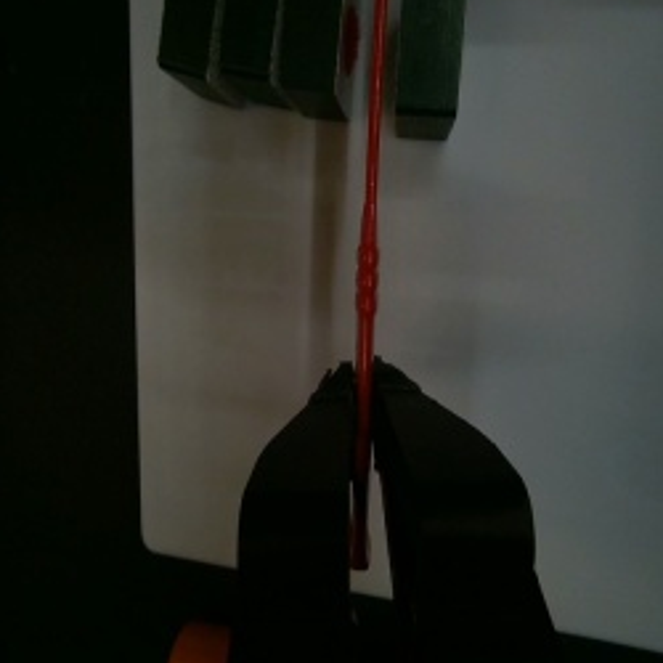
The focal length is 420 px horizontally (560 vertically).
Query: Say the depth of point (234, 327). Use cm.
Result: 20.0 cm, roughly.
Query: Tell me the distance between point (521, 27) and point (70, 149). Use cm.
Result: Somewhere around 21.1 cm.
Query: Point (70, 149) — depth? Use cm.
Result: About 20.4 cm.
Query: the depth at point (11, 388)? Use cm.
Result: The camera is 22.7 cm from point (11, 388).
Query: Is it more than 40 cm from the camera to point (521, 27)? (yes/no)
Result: no
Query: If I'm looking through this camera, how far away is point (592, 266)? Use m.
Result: 0.171 m from the camera.
